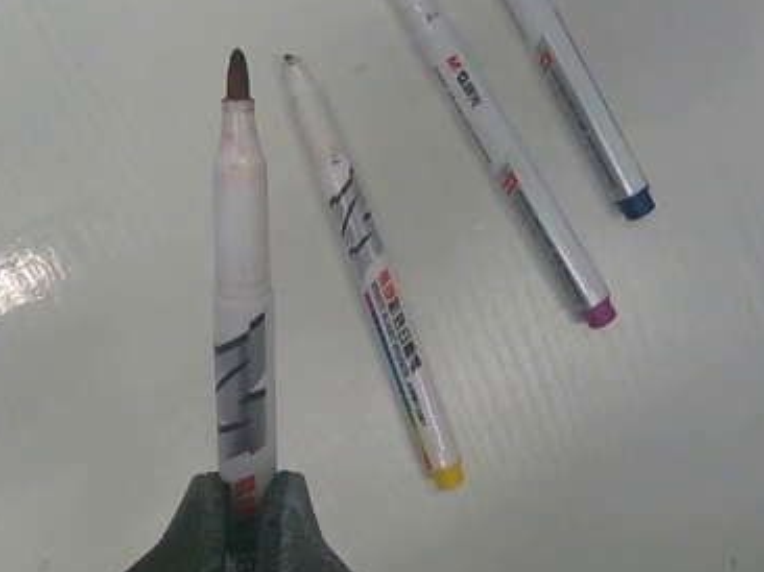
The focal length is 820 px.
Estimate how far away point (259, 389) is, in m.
0.13
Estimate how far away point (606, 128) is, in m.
0.23
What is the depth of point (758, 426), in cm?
25.6
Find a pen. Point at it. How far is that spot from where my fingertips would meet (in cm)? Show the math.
Where the fingertips would meet: at (253, 490), depth ≈ 14.8 cm
Pen: at (309, 107), depth ≈ 21.7 cm
Forward = object depth − fingertip depth = 21.7 − 14.8 = 6.9 cm
Right of the fingertips ≈ 1.1 cm
Down from the fingertips ≈ -9.1 cm
Straight-line distance = √(forward² + right² + down²) = √(6.9² + 1.1² + (-9.1)²) = 11.5 cm
